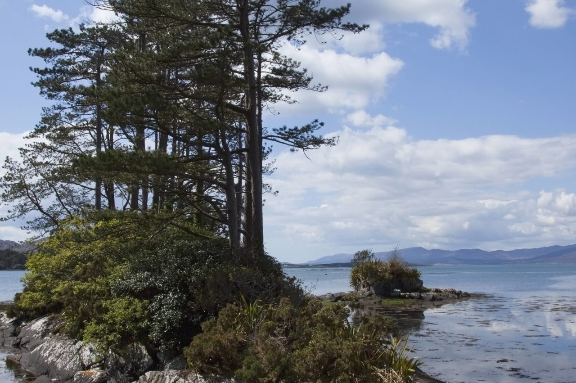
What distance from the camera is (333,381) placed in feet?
31.7

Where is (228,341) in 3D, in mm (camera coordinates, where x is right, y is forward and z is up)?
(-1109, 10961, -2784)

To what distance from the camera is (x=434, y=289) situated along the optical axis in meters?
45.8

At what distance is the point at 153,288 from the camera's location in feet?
45.6

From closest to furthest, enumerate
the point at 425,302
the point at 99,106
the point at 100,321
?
the point at 100,321
the point at 99,106
the point at 425,302

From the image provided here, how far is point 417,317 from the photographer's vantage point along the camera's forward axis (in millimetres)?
30329

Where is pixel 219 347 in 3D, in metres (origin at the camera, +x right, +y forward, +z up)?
(-1.28, 11.00, -2.90)

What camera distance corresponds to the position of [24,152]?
2784cm

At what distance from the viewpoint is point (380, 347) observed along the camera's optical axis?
36.0ft

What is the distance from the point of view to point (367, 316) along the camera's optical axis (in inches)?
496

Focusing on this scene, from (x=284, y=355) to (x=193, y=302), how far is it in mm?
3388

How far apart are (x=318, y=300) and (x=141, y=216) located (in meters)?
5.17

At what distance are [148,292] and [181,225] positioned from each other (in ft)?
12.1

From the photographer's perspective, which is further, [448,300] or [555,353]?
[448,300]

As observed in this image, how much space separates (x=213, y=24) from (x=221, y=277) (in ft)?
25.9

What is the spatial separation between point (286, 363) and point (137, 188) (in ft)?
31.4

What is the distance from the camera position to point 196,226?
19.1 meters

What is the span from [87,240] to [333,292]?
36.5 m

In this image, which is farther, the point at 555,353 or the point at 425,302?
the point at 425,302

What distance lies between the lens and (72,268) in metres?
18.5

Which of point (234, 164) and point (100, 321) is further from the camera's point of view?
point (234, 164)

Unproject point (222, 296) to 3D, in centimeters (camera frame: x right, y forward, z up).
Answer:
(-145, 1289, -230)

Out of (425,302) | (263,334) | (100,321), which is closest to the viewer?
(263,334)
